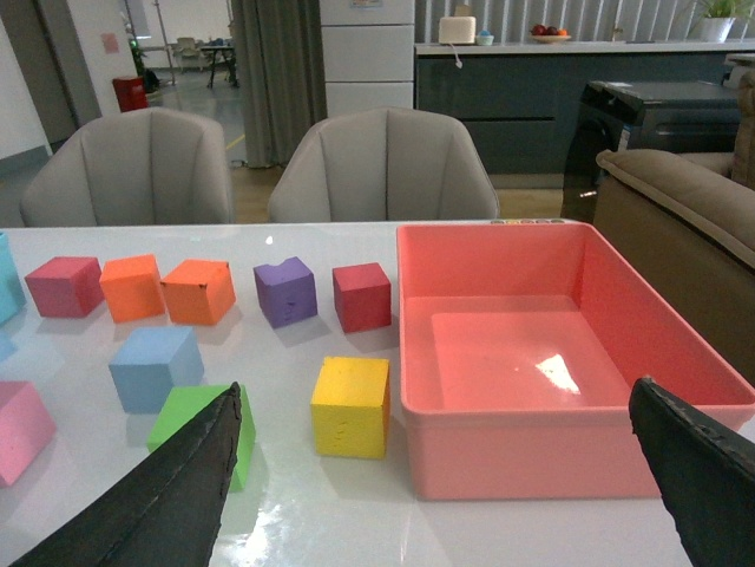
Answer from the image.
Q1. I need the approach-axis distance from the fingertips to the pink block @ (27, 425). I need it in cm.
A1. 21.3

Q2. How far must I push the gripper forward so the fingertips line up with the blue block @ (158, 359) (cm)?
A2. 26.5

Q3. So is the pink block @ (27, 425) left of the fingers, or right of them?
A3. left

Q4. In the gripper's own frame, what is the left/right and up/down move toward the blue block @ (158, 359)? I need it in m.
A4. left: 0.212, down: 0.203

